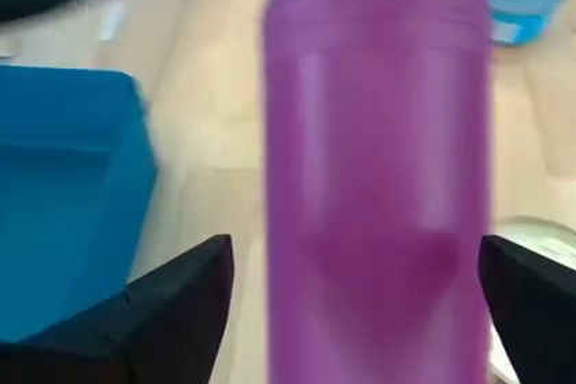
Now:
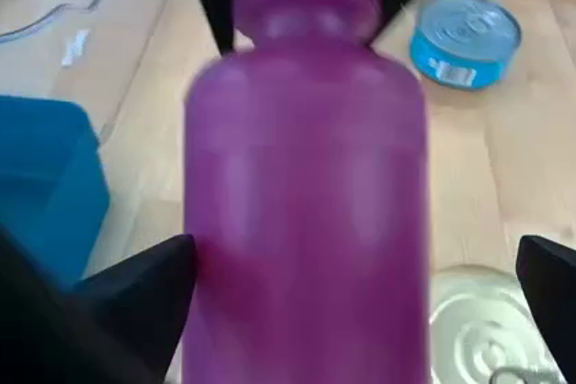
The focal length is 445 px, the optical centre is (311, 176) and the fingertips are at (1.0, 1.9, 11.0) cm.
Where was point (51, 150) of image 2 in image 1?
[103, 122]
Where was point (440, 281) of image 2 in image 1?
[499, 226]
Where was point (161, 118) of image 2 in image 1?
[199, 88]
